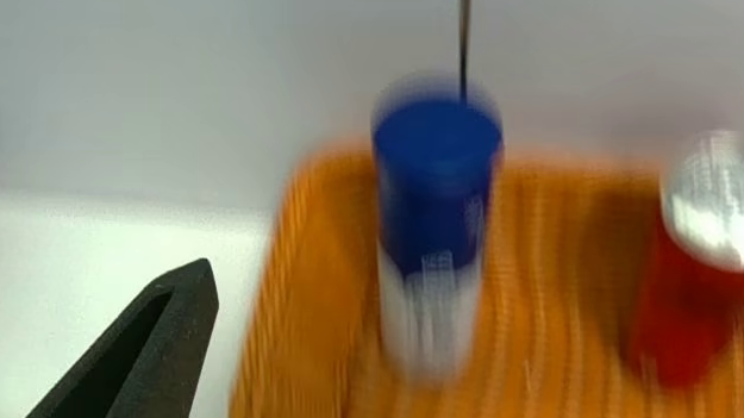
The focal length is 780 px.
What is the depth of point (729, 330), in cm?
36.5
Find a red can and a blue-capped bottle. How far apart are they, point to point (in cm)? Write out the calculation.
Red can: at (731, 197), depth ≈ 31.0 cm
Blue-capped bottle: at (435, 125), depth ≈ 29.3 cm
Difference in the image plane ≈ 12.2 cm
Depth difference = 31.0 − 29.3 = 1.7 cm
Total distance = √(difference in the image plane² + depth difference²) = √(12.2² + 1.7²) = 12.3 cm
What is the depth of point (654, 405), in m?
0.427
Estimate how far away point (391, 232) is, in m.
0.325
